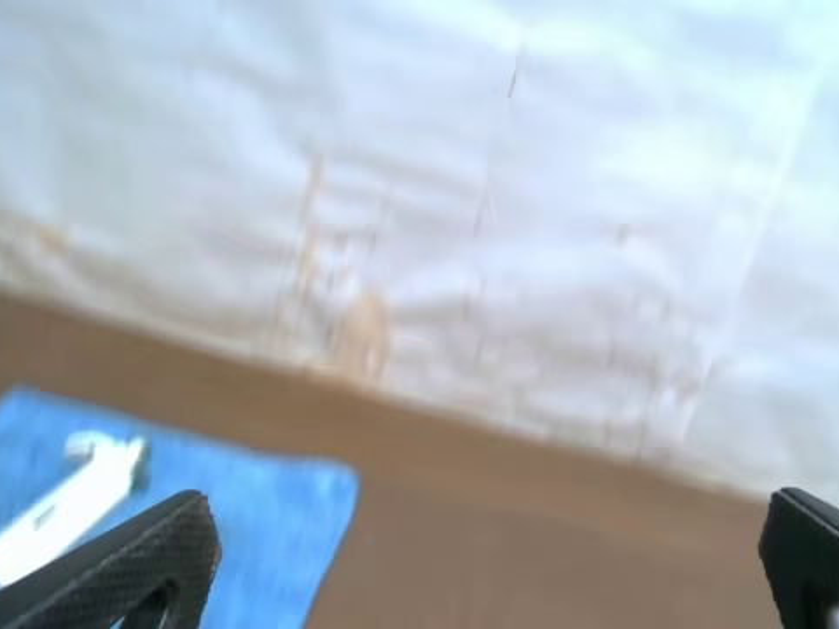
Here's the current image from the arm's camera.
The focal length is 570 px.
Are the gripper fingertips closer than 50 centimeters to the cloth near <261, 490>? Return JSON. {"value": true}
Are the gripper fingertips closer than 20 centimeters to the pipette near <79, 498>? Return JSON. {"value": false}
